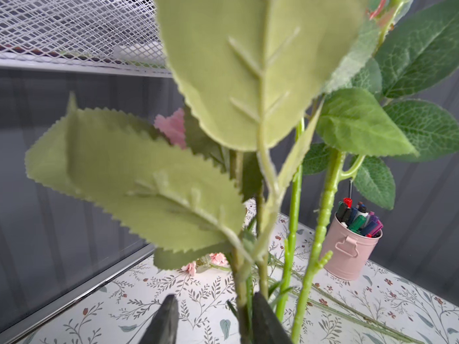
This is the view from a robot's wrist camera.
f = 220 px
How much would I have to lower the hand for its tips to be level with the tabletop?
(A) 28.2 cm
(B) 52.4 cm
A
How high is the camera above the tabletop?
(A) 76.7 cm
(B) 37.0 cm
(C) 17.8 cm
B
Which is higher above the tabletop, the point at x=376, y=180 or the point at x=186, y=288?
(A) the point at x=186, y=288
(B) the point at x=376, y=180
B
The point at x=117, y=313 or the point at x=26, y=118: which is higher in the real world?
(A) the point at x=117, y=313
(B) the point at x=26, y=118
B
